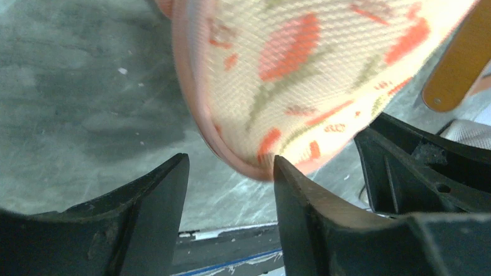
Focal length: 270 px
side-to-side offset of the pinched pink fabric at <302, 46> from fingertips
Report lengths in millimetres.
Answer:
29 millimetres right
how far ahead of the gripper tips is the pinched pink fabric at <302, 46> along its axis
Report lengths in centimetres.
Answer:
0.6 centimetres
